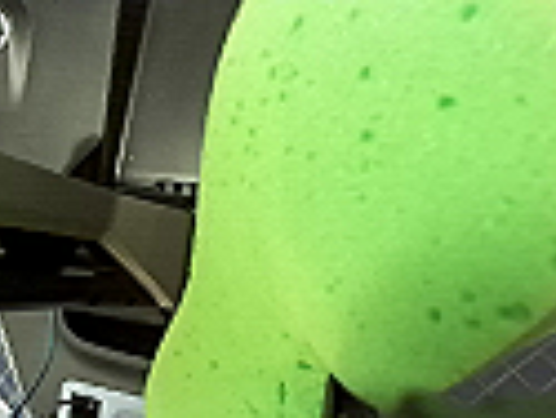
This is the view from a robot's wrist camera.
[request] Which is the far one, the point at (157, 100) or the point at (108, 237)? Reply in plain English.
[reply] Between the point at (108, 237) and the point at (157, 100), the one that lies farther from the camera is the point at (157, 100).
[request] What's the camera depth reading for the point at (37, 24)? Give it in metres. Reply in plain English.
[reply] From the lens, the point at (37, 24) is about 0.482 m away.
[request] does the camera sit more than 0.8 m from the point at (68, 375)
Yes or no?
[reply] No.
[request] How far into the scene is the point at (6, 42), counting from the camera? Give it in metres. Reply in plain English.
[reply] The camera sees the point at (6, 42) at a depth of 0.486 m.
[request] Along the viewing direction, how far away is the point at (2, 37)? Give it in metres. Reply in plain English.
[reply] The distance from the camera to the point at (2, 37) is 0.485 m.
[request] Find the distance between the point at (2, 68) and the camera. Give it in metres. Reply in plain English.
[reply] In this image, the depth of the point at (2, 68) is roughly 0.492 m.
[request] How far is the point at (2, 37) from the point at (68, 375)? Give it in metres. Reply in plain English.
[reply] The point at (68, 375) lies at a distance from the point at (2, 37) of about 0.414 m.
